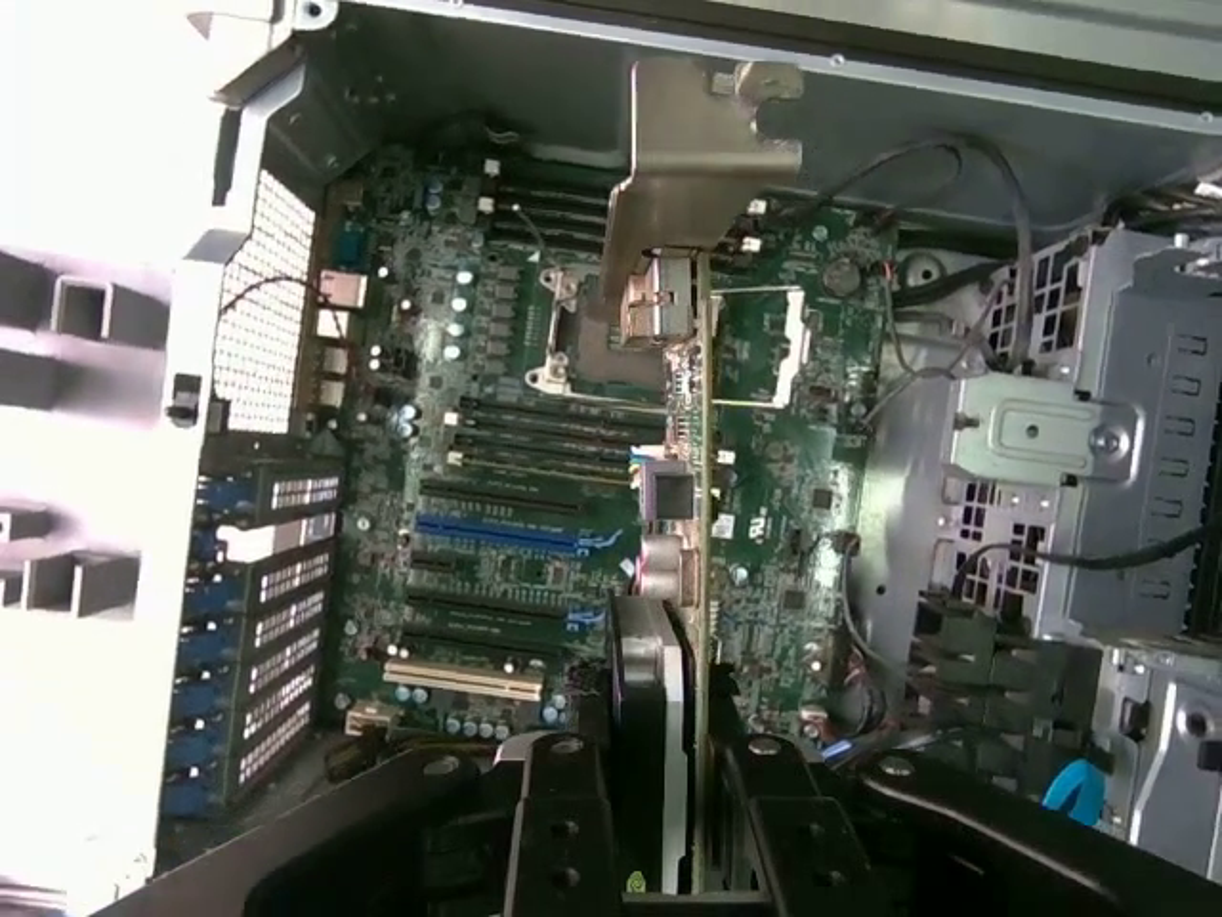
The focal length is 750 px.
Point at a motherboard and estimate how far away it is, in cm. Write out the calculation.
Pixel: (503, 425)
Edge pixels: (316, 434), (861, 470)
Span in the image = sqrt((861 - 316)**2 + (470 - 434)**2) = 546 px
Physical span ~ 30.0 cm
Depth = focal length * physical span / span in the image = 750 * 30.0 / 546 = 41.2 cm
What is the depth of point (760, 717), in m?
0.421
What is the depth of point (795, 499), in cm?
42.0
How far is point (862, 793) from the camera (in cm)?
9.9
